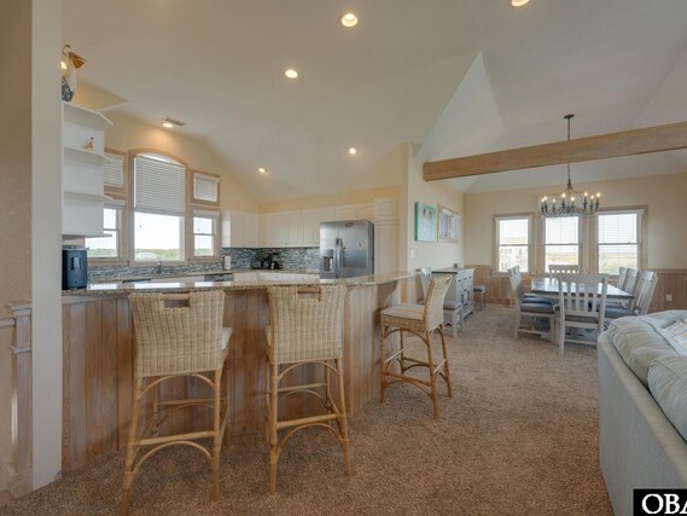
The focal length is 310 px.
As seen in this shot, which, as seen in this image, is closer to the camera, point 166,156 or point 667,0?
point 667,0

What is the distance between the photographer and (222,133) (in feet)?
16.9

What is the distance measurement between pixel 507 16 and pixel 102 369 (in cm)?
407

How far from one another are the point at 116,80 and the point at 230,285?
337cm

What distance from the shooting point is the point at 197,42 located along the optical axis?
9.82 feet

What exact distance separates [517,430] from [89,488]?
8.32ft

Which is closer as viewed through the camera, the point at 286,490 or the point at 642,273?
the point at 286,490

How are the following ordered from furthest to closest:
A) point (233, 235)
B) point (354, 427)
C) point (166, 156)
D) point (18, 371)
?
point (233, 235) → point (166, 156) → point (354, 427) → point (18, 371)

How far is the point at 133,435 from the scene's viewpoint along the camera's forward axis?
1.43 meters

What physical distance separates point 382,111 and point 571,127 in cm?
333

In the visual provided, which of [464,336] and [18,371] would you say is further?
[464,336]

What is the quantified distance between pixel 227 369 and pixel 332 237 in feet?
11.4

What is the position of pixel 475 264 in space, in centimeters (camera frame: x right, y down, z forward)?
(314, 14, 755)

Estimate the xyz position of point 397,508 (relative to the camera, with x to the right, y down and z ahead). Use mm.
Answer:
(252, 1173, 1472)

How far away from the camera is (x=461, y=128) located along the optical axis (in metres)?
4.74

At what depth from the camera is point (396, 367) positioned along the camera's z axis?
10.3 ft

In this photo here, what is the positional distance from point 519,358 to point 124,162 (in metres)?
5.79

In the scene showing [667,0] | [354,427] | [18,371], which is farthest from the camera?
[667,0]

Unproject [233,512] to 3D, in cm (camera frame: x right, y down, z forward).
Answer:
(-51, 118, 143)

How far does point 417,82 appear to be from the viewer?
369 cm

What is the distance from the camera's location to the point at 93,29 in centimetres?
280

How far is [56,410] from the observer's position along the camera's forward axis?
163cm

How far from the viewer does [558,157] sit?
4.24 meters
